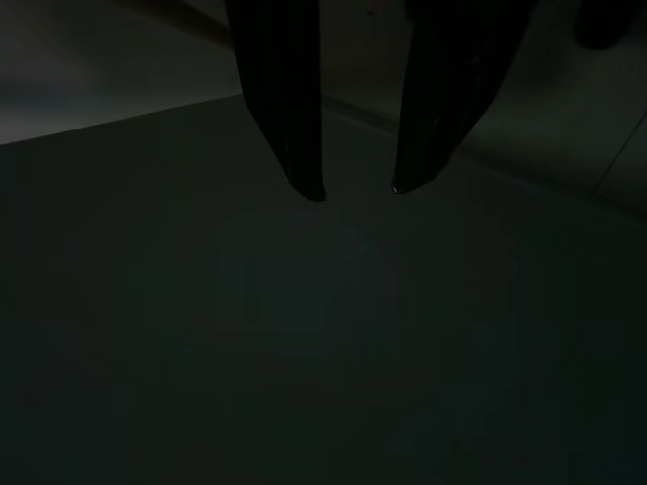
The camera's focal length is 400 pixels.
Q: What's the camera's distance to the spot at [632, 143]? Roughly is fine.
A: 617 millimeters
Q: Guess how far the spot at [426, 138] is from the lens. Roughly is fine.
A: 84 millimeters
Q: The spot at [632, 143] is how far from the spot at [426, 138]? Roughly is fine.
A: 716 millimeters
